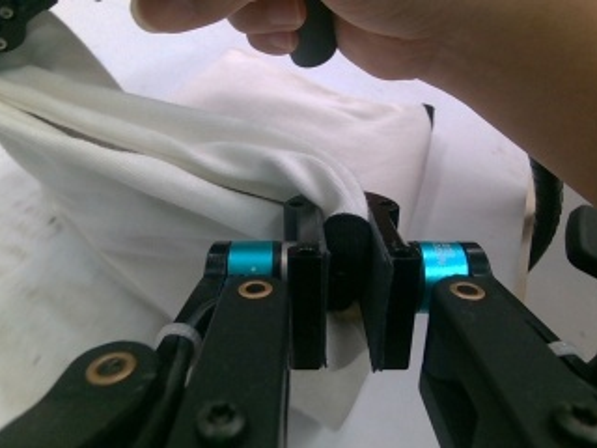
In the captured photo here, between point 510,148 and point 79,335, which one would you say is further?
point 510,148

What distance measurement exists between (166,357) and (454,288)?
0.05m

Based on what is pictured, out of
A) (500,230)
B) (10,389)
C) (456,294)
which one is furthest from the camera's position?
(500,230)

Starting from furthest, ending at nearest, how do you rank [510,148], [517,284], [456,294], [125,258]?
[510,148] > [517,284] > [125,258] > [456,294]

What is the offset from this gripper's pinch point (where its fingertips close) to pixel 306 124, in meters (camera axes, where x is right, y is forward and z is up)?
(-0.005, 0.186, 0.080)

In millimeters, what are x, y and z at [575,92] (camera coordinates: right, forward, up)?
(109, 157, 52)

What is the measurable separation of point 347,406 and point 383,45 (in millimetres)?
150

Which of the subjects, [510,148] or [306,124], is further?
[510,148]

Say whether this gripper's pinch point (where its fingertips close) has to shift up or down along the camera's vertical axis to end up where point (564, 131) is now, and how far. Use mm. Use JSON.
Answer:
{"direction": "up", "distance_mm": 46}

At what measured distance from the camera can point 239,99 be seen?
1.002 ft

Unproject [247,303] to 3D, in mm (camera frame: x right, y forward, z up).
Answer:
(-9, 67, -13)

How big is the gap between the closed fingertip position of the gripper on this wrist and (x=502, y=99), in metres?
0.11

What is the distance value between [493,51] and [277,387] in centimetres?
15.6

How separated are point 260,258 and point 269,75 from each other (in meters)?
0.28

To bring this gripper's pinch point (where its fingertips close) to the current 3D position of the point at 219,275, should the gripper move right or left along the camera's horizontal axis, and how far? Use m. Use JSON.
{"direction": "left", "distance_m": 0.027}

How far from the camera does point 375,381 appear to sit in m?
0.18

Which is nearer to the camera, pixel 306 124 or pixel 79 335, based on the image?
pixel 79 335

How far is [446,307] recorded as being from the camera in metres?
0.07

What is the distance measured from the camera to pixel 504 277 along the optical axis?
251mm

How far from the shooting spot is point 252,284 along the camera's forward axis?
0.07 metres

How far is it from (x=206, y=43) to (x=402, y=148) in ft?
0.70

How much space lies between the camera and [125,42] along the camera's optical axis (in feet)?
1.12

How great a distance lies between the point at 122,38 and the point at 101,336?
282 millimetres

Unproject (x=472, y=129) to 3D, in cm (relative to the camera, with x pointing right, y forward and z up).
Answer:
(15.7, 36.1, 8.5)

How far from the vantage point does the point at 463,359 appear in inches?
2.39

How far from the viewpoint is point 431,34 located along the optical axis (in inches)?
6.00

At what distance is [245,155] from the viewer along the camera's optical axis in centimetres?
11.1
